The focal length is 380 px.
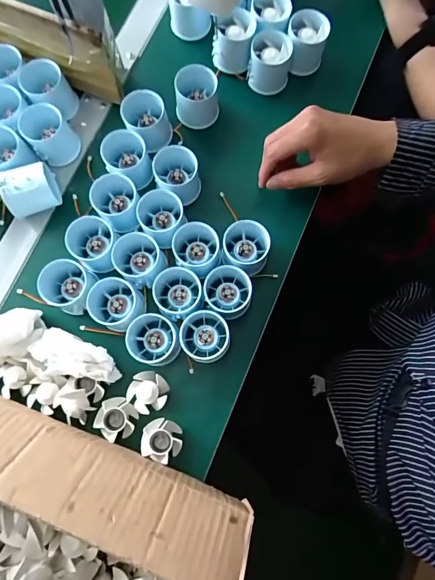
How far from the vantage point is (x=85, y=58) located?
0.449 metres

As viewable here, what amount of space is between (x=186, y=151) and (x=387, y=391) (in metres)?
0.411

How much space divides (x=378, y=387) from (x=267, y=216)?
0.938 ft

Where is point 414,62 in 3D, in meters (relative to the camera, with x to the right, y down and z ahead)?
(0.276, -0.318, 0.527)

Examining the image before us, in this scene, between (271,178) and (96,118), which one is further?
(96,118)

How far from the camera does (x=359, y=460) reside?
0.527 meters

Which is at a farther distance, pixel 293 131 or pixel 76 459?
pixel 293 131

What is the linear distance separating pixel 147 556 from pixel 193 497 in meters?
0.067

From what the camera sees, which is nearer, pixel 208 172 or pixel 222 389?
pixel 222 389

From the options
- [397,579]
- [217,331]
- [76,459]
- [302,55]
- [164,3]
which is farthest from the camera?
[397,579]

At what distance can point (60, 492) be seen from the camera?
0.325 meters

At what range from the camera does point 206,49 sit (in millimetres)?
544

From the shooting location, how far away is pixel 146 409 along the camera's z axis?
0.420 m

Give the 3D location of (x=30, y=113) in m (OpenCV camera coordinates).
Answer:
(-0.227, -0.215, 0.474)

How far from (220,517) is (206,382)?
0.139m

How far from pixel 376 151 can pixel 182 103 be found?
0.236 m

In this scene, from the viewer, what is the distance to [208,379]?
442mm

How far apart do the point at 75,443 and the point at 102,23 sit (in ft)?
1.579

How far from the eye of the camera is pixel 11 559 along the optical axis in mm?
353

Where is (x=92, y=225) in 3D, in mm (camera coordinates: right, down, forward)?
(-142, -74, 441)

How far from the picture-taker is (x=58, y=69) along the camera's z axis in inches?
18.98

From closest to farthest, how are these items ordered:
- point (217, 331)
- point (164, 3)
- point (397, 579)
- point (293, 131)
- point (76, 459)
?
point (76, 459)
point (293, 131)
point (217, 331)
point (164, 3)
point (397, 579)

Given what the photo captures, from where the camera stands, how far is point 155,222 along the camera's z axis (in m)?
0.456
